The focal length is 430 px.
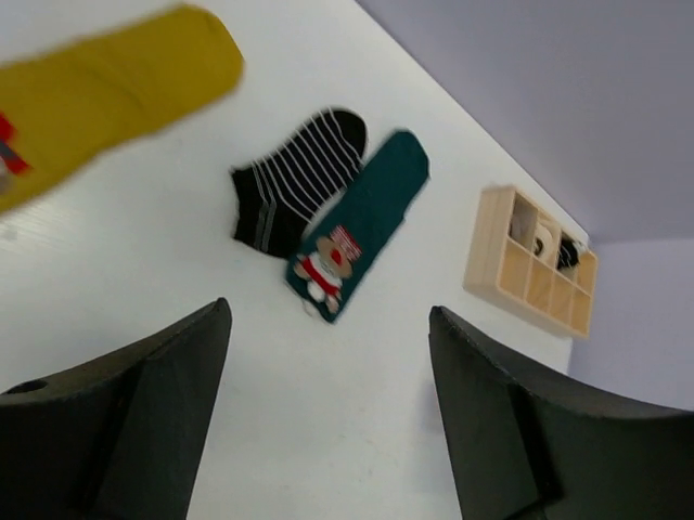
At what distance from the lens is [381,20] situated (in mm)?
520

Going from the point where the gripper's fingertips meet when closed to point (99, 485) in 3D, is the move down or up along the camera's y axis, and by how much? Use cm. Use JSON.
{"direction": "down", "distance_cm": 2.1}

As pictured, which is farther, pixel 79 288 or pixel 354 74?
pixel 354 74

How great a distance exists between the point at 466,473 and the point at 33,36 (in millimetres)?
398

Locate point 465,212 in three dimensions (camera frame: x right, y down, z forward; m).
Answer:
(0.177, -0.074, 0.625)

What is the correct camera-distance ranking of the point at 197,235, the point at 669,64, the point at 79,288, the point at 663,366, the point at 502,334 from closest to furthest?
the point at 79,288, the point at 197,235, the point at 669,64, the point at 502,334, the point at 663,366

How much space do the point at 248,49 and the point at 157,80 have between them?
0.342 ft

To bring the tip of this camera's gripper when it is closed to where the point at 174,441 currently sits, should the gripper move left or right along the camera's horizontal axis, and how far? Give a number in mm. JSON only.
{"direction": "left", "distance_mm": 36}

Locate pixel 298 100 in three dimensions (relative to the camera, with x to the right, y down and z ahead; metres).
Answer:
(-0.050, -0.173, 0.450)

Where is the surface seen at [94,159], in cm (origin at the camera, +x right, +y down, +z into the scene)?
(-19.8, -8.1, 33.2)

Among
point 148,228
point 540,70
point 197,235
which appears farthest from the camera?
point 540,70

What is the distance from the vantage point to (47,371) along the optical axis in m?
0.313

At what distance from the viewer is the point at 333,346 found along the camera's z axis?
1.562 ft

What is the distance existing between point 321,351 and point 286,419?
79 mm

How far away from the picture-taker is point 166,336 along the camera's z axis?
0.109 metres

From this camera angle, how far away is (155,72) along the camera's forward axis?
0.354 m

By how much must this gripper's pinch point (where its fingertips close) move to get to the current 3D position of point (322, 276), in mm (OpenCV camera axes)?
(-18, -3, 303)

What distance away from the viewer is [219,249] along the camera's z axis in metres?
0.396

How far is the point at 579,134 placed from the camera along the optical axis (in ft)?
1.993

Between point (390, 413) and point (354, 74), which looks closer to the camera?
point (354, 74)

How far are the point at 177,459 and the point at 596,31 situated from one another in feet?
1.798

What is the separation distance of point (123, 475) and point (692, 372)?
0.901 m

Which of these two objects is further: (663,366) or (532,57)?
(663,366)

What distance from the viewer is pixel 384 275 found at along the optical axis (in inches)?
20.62

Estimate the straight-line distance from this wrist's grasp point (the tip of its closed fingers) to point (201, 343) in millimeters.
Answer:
45

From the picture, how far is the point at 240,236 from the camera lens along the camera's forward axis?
407mm

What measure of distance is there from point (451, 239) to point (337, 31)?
0.307 metres
